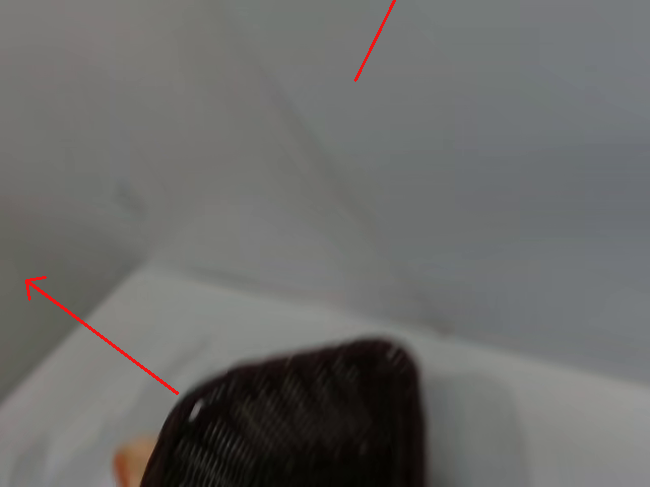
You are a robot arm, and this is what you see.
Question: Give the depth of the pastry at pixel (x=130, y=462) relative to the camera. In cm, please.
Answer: 52.0

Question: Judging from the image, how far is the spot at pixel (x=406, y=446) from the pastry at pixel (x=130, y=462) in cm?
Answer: 27.5

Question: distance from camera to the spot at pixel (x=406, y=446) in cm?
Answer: 35.7

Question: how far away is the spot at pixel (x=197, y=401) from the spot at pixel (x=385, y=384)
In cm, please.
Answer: 14.9

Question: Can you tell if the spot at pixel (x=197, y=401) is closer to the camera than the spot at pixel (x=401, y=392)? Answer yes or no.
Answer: no

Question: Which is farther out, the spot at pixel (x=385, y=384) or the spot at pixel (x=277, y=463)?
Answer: spot at pixel (x=277, y=463)

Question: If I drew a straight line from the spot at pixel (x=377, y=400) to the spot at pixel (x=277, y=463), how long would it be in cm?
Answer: 10.9

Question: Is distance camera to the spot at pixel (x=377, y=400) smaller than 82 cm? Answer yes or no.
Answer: yes

